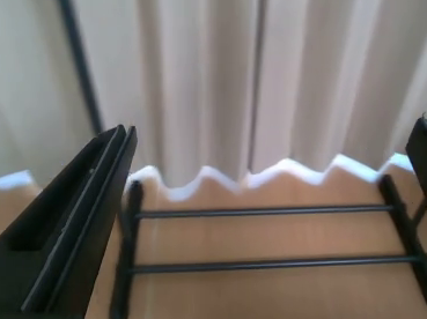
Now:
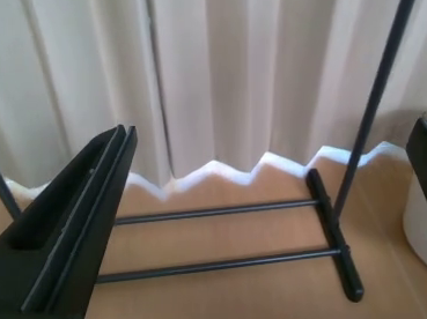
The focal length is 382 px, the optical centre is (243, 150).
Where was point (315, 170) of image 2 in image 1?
[388, 176]
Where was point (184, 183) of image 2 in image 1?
[258, 179]
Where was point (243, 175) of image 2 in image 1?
[316, 175]
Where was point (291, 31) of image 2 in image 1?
[385, 36]
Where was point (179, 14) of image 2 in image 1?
[285, 13]
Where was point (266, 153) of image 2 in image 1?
[338, 154]
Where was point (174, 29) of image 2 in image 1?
[278, 28]
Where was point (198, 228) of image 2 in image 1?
[274, 224]
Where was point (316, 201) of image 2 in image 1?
[390, 207]
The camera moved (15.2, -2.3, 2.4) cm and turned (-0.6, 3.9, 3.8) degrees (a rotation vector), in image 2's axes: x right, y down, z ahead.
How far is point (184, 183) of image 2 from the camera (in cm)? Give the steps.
Match in image 1: (258, 179)
Lens distortion: small
Without the rotation = (258, 179) rotated by (0.6, -3.9, -3.8) degrees = (234, 175)
Disparity in x = 234 − 184 = 50 px
Pixels from centre = 234 − 243 = -9 px
Depth = (focal length × move right − pixels from centre × move ahead) / disparity = (382 × 15.2 − (-9) × 2.4) / 50 = (5806.4 − (-21.6)) / 50 = 5828 / 50 = 116.6 cm
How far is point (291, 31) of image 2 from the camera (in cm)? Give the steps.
Match in image 1: (385, 36)
Lens distortion: small
Without the rotation = (385, 36) rotated by (0.6, -3.9, -3.8) degrees = (349, 26)
Disparity in x = 349 − 291 = 58 px
Pixels from centre = 349 − 243 = 106 px
Depth = (focal length × move right − pixels from centre × move ahead) / disparity = (382 × 15.2 − 106 × 2.4) / 58 = (5806.4 − 254.4) / 58 = 5552 / 58 = 95.7 cm
